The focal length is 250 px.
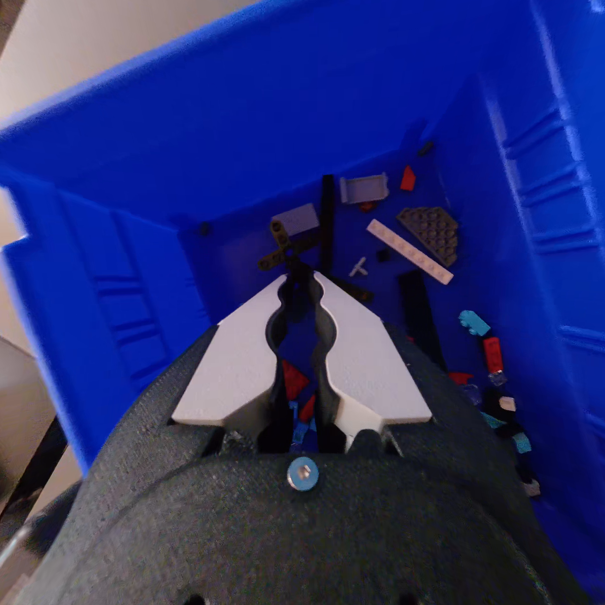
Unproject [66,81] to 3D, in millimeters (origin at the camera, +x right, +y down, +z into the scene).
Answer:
(-167, -157, 180)

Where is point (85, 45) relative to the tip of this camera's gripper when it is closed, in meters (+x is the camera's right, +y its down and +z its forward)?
(-0.152, -0.164, 0.025)

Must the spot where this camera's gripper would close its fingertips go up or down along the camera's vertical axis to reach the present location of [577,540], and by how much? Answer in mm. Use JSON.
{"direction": "down", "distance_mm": 158}

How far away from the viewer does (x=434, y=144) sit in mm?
164

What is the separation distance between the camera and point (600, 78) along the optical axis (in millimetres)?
82

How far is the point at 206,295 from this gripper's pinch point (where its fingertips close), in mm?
77

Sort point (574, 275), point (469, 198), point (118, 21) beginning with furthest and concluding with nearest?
1. point (118, 21)
2. point (469, 198)
3. point (574, 275)

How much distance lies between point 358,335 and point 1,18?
1.090 feet

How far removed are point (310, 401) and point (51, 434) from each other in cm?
20.6

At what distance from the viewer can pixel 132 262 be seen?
133 millimetres

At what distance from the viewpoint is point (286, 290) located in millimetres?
126

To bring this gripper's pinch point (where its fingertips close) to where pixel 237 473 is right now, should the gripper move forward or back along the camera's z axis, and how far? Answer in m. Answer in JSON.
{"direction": "back", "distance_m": 0.102}

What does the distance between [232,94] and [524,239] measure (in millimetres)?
147

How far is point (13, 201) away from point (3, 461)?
0.238 m

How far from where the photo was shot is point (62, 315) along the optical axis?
0.094m

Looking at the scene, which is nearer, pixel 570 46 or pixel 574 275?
pixel 570 46

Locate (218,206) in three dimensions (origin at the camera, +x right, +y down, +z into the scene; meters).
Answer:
(-0.055, -0.062, 0.165)

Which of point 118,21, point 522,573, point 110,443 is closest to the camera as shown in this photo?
point 522,573

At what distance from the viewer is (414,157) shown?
16.8 cm

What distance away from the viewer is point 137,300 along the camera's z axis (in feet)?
0.422

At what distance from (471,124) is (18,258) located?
0.682 ft

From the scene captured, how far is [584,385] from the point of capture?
0.123 m

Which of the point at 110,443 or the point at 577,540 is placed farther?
the point at 577,540

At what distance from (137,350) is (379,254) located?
15.1 cm

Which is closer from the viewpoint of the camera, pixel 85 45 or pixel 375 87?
pixel 375 87

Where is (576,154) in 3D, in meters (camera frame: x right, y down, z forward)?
(0.102, -0.055, 0.095)

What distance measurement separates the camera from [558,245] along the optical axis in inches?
4.39
